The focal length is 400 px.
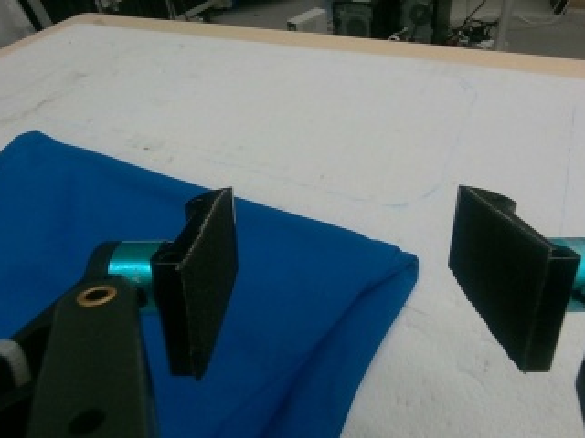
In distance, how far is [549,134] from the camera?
0.905 ft

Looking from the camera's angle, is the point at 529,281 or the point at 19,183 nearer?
the point at 529,281

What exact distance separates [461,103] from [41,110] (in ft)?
1.334

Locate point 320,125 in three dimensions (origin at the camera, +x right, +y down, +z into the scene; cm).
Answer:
(2.3, -7.6, 32.2)

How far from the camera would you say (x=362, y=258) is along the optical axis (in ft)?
0.694

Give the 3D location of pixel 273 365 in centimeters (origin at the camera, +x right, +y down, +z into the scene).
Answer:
(-0.8, 6.6, 17.8)

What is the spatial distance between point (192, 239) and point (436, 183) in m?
0.210

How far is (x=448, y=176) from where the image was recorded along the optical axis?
259 mm

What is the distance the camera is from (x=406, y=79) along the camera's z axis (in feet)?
1.169

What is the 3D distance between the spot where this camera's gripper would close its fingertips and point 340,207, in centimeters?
14.3

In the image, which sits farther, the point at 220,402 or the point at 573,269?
the point at 220,402

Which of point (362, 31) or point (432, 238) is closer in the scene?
point (432, 238)

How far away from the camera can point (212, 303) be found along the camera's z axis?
89mm

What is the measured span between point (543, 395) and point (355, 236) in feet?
0.370

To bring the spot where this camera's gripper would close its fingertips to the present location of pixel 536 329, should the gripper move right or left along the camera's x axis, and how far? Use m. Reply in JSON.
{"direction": "right", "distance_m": 0.035}

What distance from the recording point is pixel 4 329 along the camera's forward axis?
0.724 ft

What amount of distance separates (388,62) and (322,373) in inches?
12.41

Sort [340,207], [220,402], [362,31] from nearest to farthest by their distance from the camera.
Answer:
[220,402] < [340,207] < [362,31]

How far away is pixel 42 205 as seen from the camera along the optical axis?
0.952 ft

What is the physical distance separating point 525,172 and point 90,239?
0.933 ft

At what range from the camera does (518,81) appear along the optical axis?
33.0 centimetres

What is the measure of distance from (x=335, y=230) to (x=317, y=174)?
0.206ft

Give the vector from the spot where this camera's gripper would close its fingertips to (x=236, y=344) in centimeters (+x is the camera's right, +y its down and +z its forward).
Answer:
(-3.9, 5.3, 7.8)

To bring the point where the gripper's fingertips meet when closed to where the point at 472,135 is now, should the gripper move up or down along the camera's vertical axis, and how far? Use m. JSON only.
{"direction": "up", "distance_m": 0.067}

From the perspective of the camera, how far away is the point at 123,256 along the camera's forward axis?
3.30 inches

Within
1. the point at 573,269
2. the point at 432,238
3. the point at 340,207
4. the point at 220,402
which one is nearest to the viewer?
the point at 573,269

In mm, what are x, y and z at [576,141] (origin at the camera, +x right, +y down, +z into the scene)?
(196, -54, 266)
